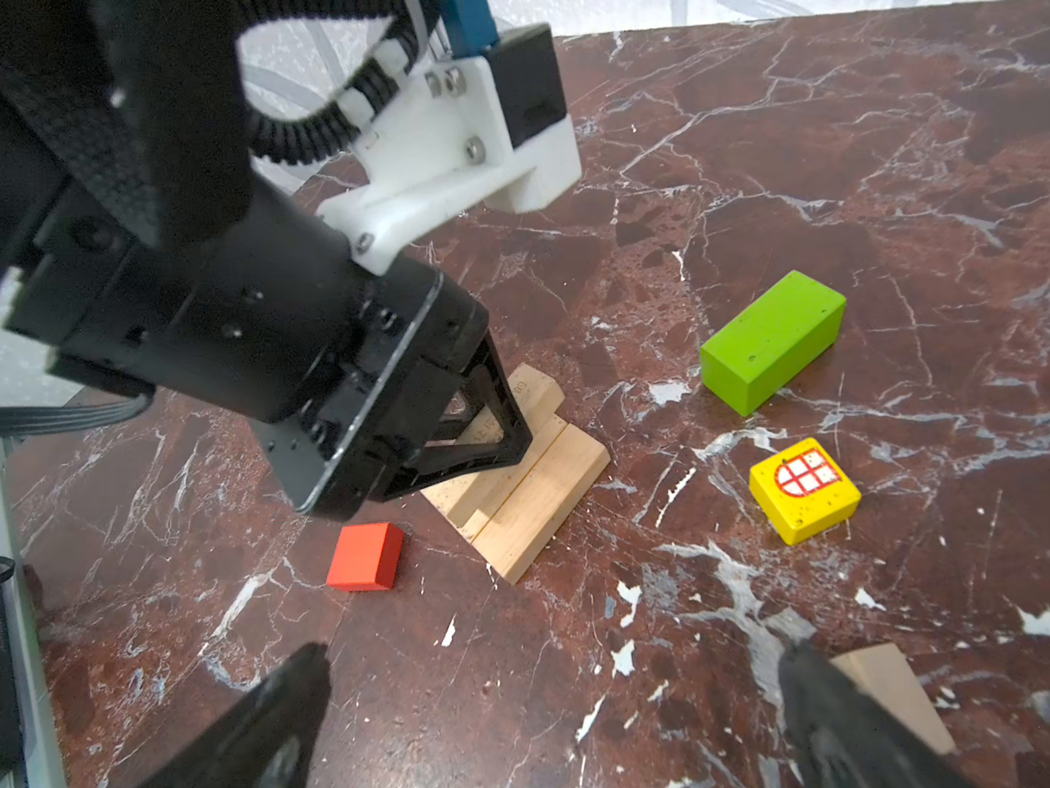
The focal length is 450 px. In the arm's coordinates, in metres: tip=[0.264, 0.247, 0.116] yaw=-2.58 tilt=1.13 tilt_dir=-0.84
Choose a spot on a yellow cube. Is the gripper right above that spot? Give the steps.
Yellow cube: at (805, 494)
Where the gripper would land: (636, 710)
Error right in the picture ≈ 0.079 m
Error up in the picture ≈ 0.064 m
Picture right, in the arm's axes = (cos(yaw), sin(yaw)) = (cos(-2.58), sin(-2.58)) = (-0.846, -0.533)
Picture up, in the arm's axes = (-sin(yaw), cos(yaw)) = (0.533, -0.846)
Move = error right × picture right + error up × picture up = 0.079 × (-0.846, -0.533) + 0.064 × (0.533, -0.846) = (-0.033, -0.096) m
New position = tip + move = (0.264, 0.247) + (-0.033, -0.096) = (0.231, 0.151) m
Distance to move = √((-0.033)² + (-0.096)²) = 0.102 m
Lined up (within 0.02 m)? 0.102 ≥ 0.02, so no
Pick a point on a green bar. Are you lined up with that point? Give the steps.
Green bar: at (783, 331)
Where the gripper would land: (636, 710)
Error right in the picture ≈ 0.090 m
Error up in the picture ≈ 0.134 m
Picture right, in the arm's axes = (cos(yaw), sin(yaw)) = (cos(-2.58), sin(-2.58)) = (-0.846, -0.533)
Picture up, in the arm's axes = (-sin(yaw), cos(yaw)) = (0.533, -0.846)
Move = error right × picture right + error up × picture up = 0.090 × (-0.846, -0.533) + 0.134 × (0.533, -0.846) = (-0.005, -0.161) m
New position = tip + move = (0.264, 0.247) + (-0.005, -0.161) = (0.259, 0.086) m
Distance to move = √((-0.005)² + (-0.161)²) = 0.161 m
Lined up (within 0.02 m)? 0.161 ≥ 0.02, so no
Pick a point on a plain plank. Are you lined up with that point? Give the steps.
Plain plank: at (546, 496)
Where the gripper would land: (636, 710)
Error right in the picture ≈ -0.031 m
Error up in the picture ≈ 0.082 m
Picture right, in the arm's axes = (cos(yaw), sin(yaw)) = (cos(-2.58), sin(-2.58)) = (-0.846, -0.533)
Picture up, in the arm's axes = (-sin(yaw), cos(yaw)) = (0.533, -0.846)
Move = error right × picture right + error up × picture up = -0.031 × (-0.846, -0.533) + 0.082 × (0.533, -0.846) = (0.070, -0.053) m
New position = tip + move = (0.264, 0.247) + (0.070, -0.053) = (0.334, 0.194) m
Distance to move = √(0.070² + (-0.053)²) = 0.088 m
Lined up (within 0.02 m)? 0.088 ≥ 0.02, so no
